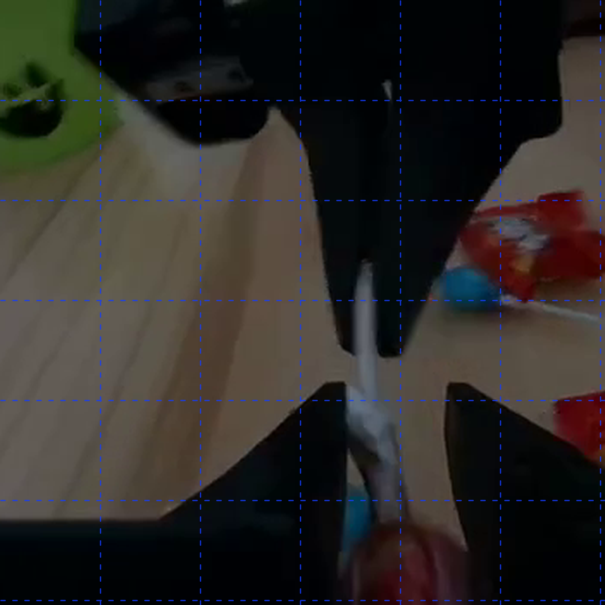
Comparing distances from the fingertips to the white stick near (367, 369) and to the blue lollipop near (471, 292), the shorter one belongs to the white stick.
